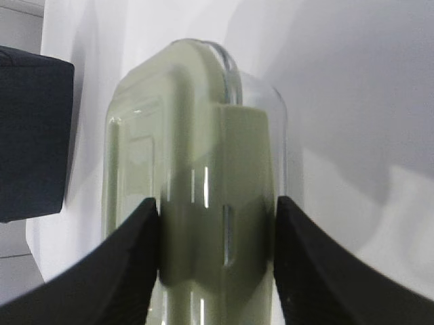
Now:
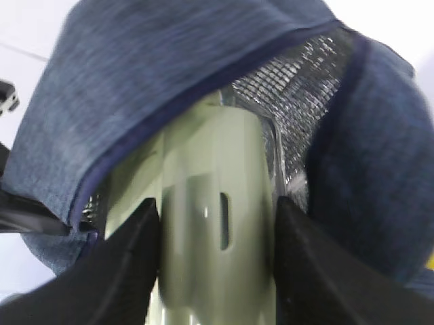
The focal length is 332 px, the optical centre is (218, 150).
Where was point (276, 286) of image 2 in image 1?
on the gripper
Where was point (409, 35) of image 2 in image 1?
[116, 34]
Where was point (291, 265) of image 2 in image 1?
on the gripper
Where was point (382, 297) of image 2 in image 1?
on the gripper
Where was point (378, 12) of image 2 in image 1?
[104, 22]
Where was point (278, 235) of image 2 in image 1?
on the gripper
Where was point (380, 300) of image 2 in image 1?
on the gripper
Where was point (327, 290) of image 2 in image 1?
on the gripper
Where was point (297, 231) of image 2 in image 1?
on the gripper
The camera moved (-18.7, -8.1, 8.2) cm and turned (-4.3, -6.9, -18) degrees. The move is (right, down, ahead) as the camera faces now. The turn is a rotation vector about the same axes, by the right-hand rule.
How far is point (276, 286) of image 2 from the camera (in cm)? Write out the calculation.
In image 1: it moves with the camera, so can't triangulate
Depth ≈ 10.7 cm
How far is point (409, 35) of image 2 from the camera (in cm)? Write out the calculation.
In image 1: (116, 34)
Lens distortion: small
With the camera's turn undone = (116, 34) rotated by (4.3, 6.9, 18) degrees = (200, -12)
Shift in x = 200 − 409 = -209 px
Pixels from centre = 200 − 218 = -18 px
Depth = (focal length × move right − pixels from centre × move ahead) / shift = (332 × (-18.7) − (-18) × 8.2) / (-209) = (-6208.4 − (-147.6)) / (-209) = -6060.8 / (-209) = 29.0 cm
